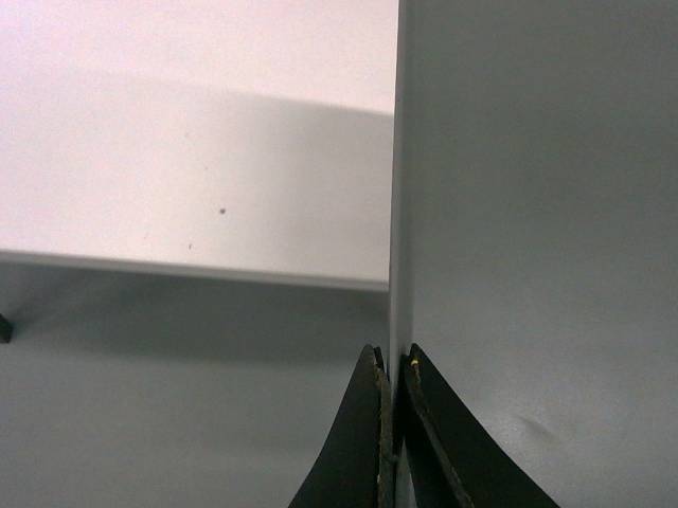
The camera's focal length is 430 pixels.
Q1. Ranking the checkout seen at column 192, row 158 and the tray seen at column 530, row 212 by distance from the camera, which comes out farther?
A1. The checkout

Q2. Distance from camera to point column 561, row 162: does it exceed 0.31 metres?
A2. No

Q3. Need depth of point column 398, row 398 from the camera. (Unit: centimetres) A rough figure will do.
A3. 9 centimetres

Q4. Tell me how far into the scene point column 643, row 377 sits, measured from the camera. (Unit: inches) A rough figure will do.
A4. 5 inches

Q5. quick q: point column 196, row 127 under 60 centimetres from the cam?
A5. Yes

